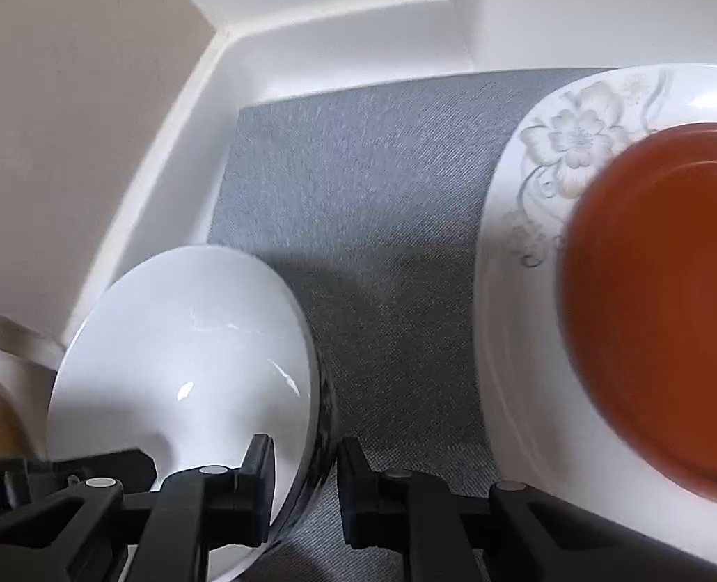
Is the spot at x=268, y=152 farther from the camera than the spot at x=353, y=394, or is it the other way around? the spot at x=268, y=152
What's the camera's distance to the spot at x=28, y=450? 27.7cm
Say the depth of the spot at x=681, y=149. 17.6cm
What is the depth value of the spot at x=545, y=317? 17.3cm
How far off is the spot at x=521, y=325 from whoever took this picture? 17.1cm
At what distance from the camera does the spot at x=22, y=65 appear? 18.2cm
